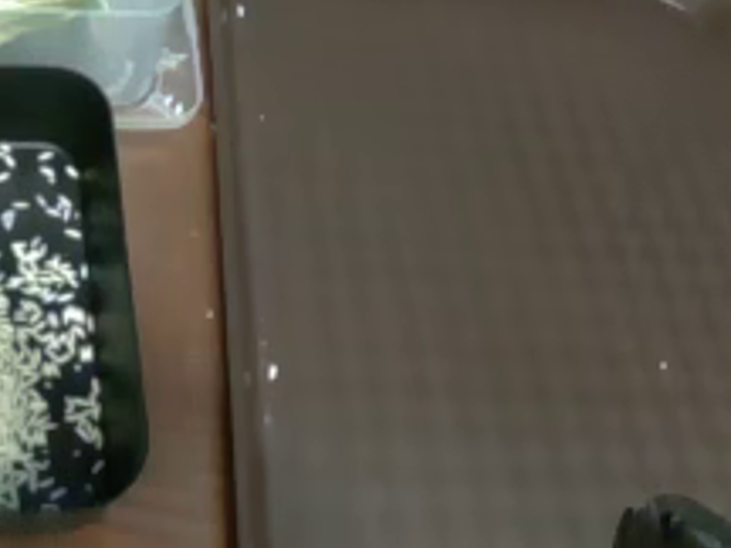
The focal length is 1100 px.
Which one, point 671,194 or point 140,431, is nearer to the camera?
point 140,431

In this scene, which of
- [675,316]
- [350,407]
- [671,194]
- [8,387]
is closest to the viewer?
[8,387]

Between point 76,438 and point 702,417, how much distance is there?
0.257 m

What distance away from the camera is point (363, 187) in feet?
1.630

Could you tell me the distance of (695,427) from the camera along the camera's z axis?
1.582 ft

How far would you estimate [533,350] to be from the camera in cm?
47.8

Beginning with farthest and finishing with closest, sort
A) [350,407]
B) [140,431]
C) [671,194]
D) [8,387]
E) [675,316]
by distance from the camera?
[671,194], [675,316], [350,407], [8,387], [140,431]

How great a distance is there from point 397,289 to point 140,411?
13.9 centimetres

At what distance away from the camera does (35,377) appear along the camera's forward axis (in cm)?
40.2

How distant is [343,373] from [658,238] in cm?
17.6

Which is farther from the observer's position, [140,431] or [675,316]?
[675,316]

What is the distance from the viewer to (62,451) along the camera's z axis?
0.392 meters

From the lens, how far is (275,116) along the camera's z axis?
504mm

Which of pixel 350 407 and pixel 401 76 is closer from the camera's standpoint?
pixel 350 407

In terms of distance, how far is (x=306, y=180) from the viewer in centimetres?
48.9

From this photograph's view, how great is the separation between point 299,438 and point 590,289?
0.512 feet

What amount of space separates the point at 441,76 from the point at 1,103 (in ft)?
0.723

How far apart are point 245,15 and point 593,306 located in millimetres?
212

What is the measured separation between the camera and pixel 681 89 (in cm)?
59.2

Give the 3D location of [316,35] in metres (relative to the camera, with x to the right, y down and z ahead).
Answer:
(-0.025, -0.118, 0.539)

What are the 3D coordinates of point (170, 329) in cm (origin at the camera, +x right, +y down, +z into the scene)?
(-7.8, 2.2, 43.3)

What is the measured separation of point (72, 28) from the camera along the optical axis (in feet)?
1.389

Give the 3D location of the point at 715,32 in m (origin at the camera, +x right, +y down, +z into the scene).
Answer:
(0.187, -0.133, 0.623)
